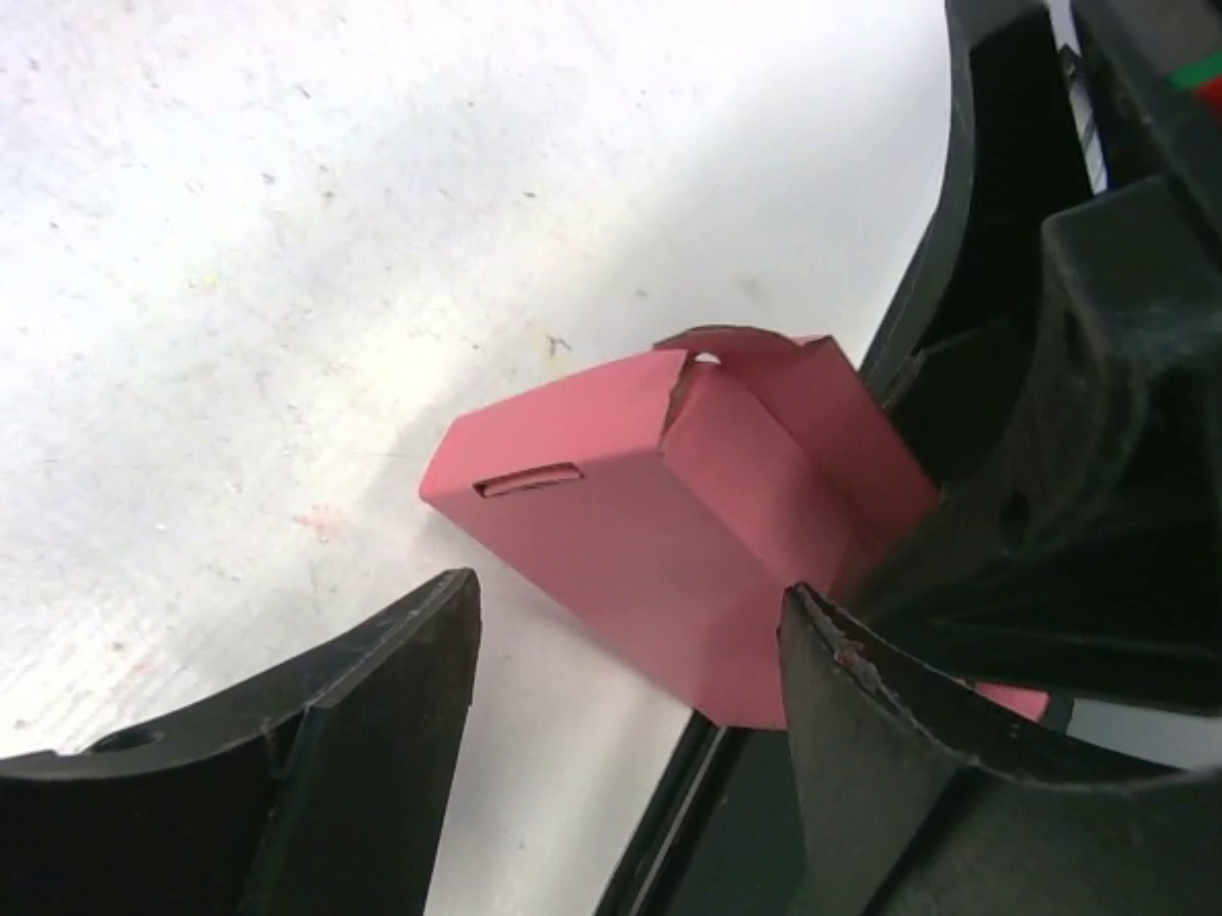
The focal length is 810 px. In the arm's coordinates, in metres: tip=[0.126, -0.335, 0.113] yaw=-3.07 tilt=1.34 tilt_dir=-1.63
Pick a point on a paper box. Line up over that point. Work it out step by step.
Paper box: pixel (723, 467)
Where the gripper would land: (474, 685)
Gap right in the picture ≈ 0.013 m
Gap up in the picture ≈ 0.023 m
Picture right, in the arm's axes = (cos(yaw), sin(yaw)) = (cos(-3.07), sin(-3.07)) = (-0.997, -0.072)
Picture up, in the arm's axes = (-sin(yaw), cos(yaw)) = (0.072, -0.997)
Move = gap right * picture right + gap up * picture up = 0.013 * (-0.997, -0.072) + 0.023 * (0.072, -0.997) = (-0.011, -0.024) m
New position = tip + move = (0.126, -0.335) + (-0.011, -0.024) = (0.115, -0.359) m
Distance to move = sqrt((-0.011)^2 + (-0.024)^2) = 0.026 m
Already lined up (within 0.02 m)? 0.026 >= 0.02, so no
